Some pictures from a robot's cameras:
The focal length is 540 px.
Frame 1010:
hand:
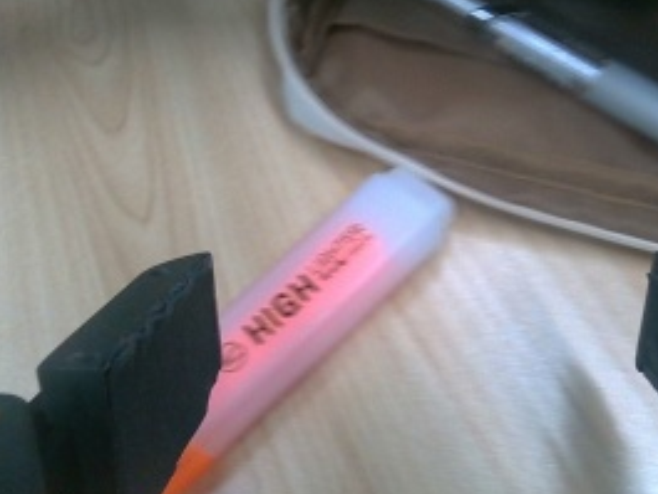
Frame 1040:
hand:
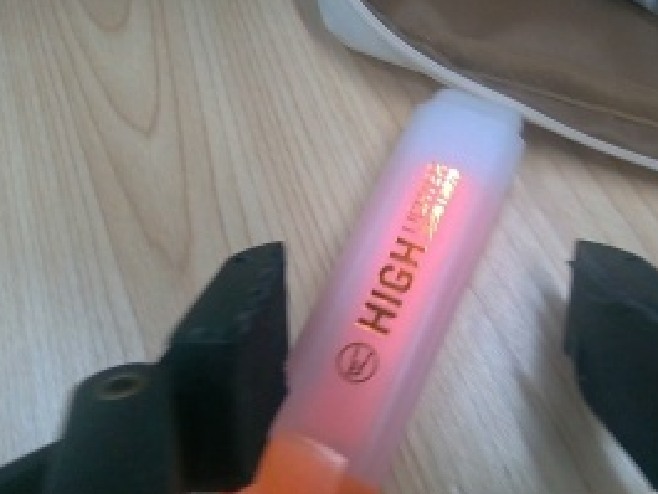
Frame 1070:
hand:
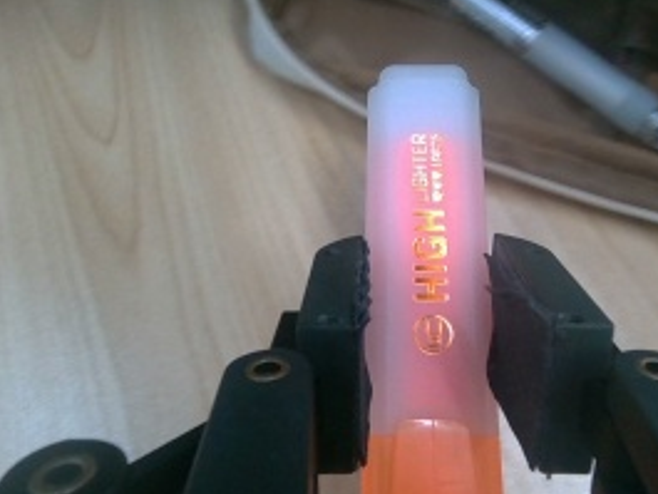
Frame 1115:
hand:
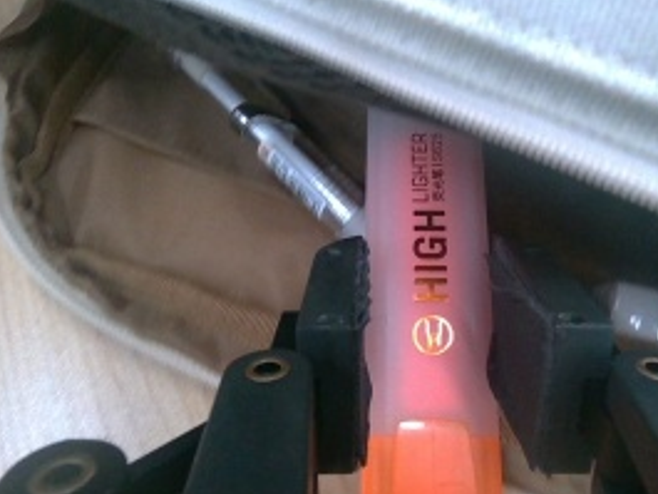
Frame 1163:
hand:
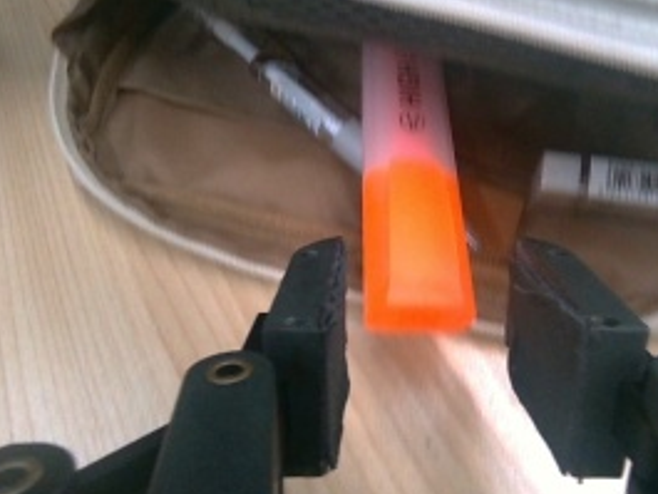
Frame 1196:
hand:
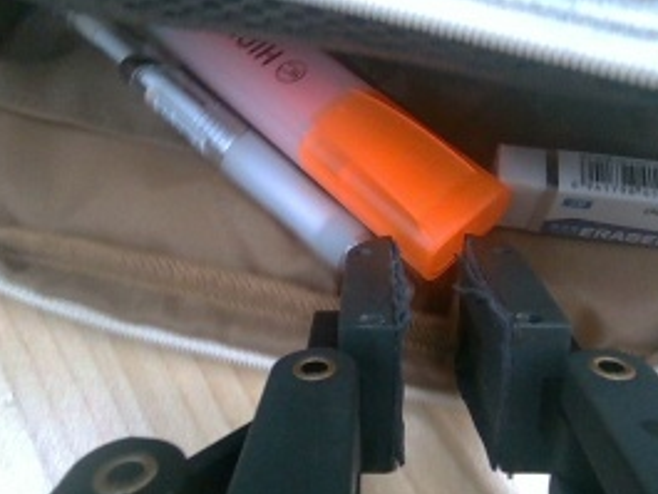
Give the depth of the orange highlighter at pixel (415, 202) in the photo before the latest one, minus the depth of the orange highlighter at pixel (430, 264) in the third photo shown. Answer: 2.7 cm
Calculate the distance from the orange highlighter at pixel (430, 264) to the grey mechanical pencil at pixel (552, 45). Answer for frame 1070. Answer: 9.9 cm
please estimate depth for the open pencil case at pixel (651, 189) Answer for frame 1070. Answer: 13.7 cm
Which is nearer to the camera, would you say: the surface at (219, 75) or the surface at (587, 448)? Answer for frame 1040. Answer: the surface at (587, 448)
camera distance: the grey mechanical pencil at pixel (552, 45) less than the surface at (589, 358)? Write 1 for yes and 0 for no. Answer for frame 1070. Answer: 0
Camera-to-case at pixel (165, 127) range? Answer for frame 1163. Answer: 18.5 cm
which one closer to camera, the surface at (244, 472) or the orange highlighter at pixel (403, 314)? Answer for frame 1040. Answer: the surface at (244, 472)
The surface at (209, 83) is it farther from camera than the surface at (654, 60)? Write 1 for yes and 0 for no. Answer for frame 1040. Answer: 1
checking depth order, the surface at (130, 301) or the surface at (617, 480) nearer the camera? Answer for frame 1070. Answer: the surface at (617, 480)
